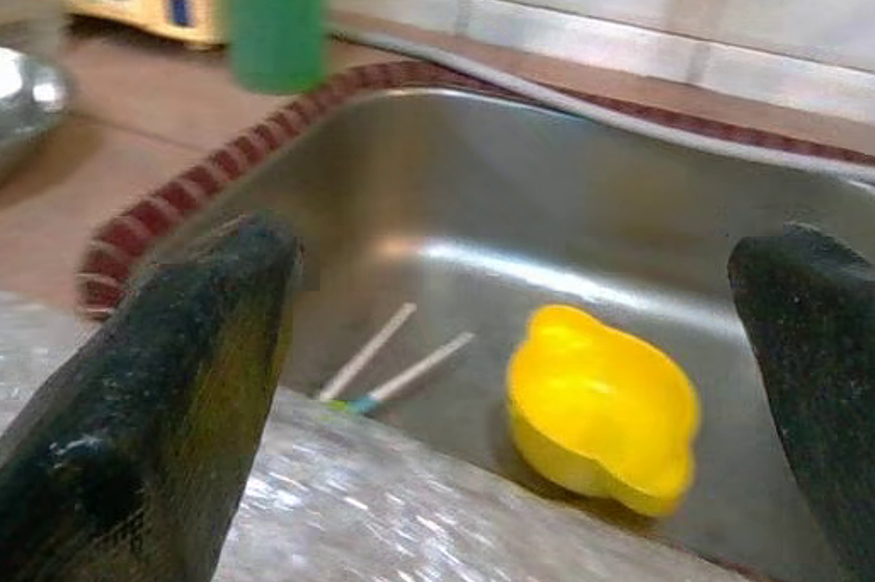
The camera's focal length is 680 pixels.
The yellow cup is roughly 11.1 cm across.
